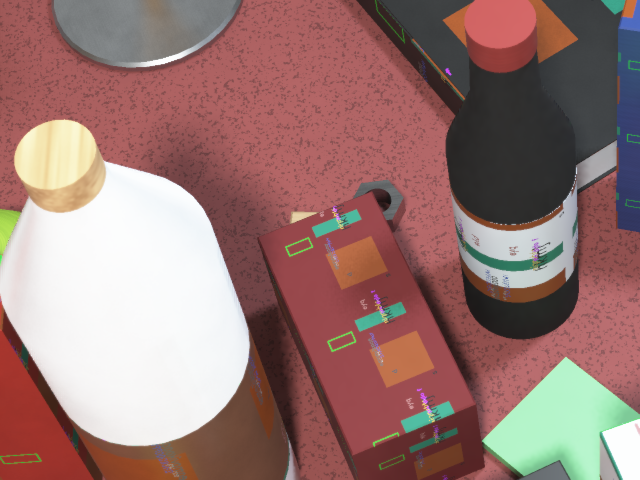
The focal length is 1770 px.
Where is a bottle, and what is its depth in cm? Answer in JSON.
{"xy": [136, 319], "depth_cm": 67.3}
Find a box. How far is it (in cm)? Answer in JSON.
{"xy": [372, 346], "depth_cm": 84.6}
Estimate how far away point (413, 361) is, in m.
0.84
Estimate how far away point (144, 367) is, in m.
0.69
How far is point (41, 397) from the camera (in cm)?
81.3
